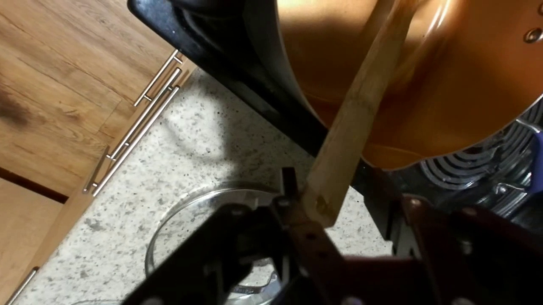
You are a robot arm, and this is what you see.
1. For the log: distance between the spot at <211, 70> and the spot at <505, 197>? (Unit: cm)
45.8
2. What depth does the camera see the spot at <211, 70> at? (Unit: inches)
11.5
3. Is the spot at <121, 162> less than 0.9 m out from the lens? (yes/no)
yes
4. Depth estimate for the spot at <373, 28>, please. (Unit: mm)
308
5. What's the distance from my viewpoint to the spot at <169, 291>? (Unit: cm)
8.1
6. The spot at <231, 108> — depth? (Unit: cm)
35.6
